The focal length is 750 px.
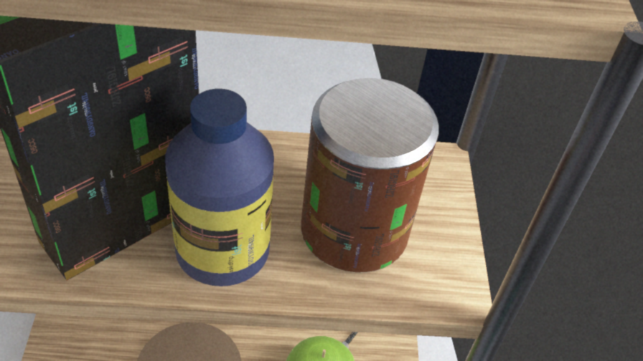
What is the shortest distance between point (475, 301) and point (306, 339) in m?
0.22

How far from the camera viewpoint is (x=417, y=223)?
20.49 inches

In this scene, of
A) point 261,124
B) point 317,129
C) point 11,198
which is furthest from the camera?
point 261,124

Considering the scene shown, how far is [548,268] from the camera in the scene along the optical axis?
1913mm

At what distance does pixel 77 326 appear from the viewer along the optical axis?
2.301ft

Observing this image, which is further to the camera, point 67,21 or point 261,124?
point 261,124

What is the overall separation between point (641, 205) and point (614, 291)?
0.33 meters

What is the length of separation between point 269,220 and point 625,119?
2113 millimetres

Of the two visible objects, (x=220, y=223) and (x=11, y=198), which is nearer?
(x=220, y=223)

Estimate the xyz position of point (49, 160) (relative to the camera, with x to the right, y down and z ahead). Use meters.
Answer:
(-0.143, -0.010, 0.392)

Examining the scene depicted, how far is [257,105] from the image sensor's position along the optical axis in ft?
3.10

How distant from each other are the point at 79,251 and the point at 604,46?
320 mm

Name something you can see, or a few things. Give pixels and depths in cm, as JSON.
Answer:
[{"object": "can", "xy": [365, 172], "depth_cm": 41.1}, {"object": "bottle", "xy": [220, 191], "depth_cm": 40.7}]

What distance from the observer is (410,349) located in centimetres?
71.4

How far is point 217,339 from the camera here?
0.70 m

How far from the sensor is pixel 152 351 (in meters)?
0.69

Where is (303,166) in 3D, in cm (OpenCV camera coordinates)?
(-1.3, -1.0, 54.7)

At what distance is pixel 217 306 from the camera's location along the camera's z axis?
463 mm
